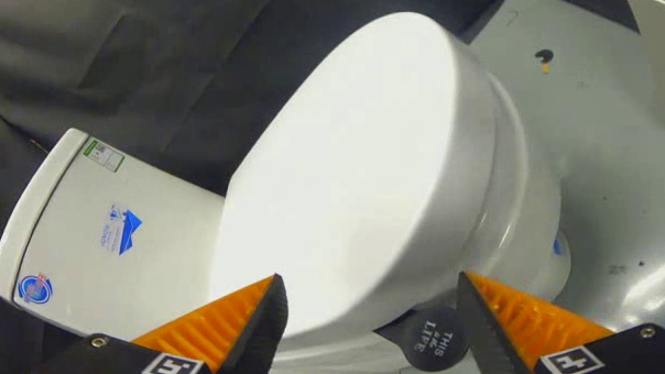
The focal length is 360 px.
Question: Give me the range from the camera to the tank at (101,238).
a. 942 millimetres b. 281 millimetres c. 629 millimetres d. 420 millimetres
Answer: d. 420 millimetres

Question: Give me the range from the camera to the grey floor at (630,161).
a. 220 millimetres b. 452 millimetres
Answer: b. 452 millimetres

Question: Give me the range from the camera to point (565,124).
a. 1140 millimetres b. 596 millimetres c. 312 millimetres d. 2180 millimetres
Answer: b. 596 millimetres

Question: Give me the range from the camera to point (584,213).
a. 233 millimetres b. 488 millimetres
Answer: b. 488 millimetres

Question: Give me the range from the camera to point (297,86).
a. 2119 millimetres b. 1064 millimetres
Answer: b. 1064 millimetres

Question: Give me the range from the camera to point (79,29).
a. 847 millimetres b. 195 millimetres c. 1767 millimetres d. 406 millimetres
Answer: a. 847 millimetres

